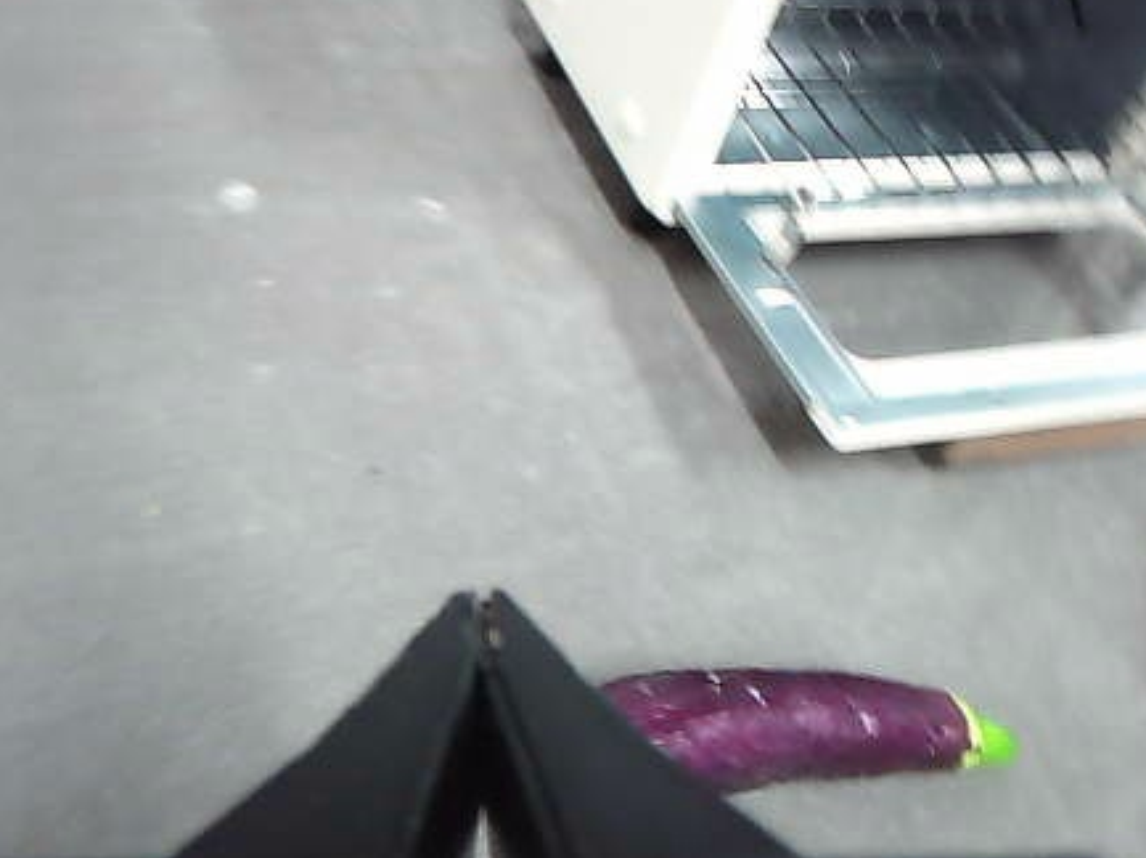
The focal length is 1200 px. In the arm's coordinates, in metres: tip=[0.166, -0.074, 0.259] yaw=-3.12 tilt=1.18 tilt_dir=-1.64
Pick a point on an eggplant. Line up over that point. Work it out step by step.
Eggplant: at (750, 729)
Going straight down, the gripper lands: below the image
Error right in the image ~ 0.129 m
Error up in the image ~ 0.130 m
Image right, in the arm's axes = (cos(yaw), sin(yaw)) = (cos(-3.12), sin(-3.12)) = (-1.000, -0.022)
Image up, in the arm's axes = (-sin(yaw), cos(yaw)) = (0.022, -1.000)
Move = error right * image right + error up * image up = 0.129 * (-1.000, -0.022) + 0.130 * (0.022, -1.000) = (-0.126, -0.133) m
Target = tip + move = (0.166, -0.074) + (-0.126, -0.133) = (0.040, -0.207) m
Length of the move = sqrt((-0.126)**2 + (-0.133)**2) = 0.183 m
Lined up already (within 0.02 m)? 0.183 >= 0.02, so no
